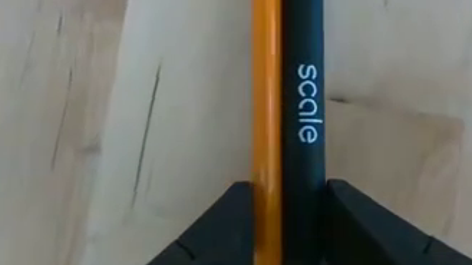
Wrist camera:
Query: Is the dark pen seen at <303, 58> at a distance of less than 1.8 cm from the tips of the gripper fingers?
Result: no
